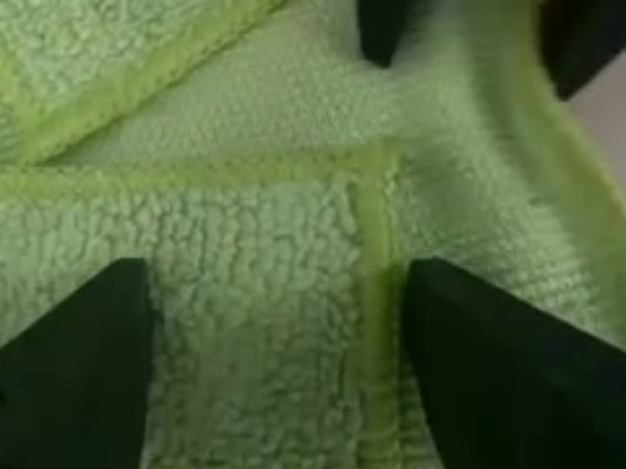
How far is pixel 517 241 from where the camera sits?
0.385ft

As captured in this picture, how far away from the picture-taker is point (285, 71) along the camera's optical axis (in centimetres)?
12.4

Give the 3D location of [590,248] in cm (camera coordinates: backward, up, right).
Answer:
(-11.7, -0.2, 3.6)

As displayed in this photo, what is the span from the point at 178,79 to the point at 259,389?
0.151ft

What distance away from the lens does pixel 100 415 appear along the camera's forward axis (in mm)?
76

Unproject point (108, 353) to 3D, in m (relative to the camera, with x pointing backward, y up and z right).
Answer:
(-0.079, -0.011, -0.019)

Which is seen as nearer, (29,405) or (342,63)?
(29,405)

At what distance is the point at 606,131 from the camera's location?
12.4 cm

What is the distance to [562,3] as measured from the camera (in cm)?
11.0

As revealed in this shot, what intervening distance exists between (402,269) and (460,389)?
0.026m

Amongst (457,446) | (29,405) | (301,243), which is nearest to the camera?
(29,405)

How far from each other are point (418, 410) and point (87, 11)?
7.5 cm

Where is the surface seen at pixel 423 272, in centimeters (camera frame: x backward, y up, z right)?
(-10.6, -0.4, 1.3)

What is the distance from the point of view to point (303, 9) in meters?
0.125

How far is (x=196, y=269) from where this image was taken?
0.380 feet

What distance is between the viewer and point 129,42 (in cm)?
12.3

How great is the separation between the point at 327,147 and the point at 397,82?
14 mm

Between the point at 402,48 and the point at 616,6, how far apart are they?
0.031 m

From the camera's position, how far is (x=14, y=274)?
0.380ft

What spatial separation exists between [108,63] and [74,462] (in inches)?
2.76

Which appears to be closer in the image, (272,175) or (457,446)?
(457,446)

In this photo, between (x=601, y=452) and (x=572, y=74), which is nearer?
(x=601, y=452)

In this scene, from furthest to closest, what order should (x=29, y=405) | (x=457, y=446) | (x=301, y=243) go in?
(x=301, y=243)
(x=457, y=446)
(x=29, y=405)
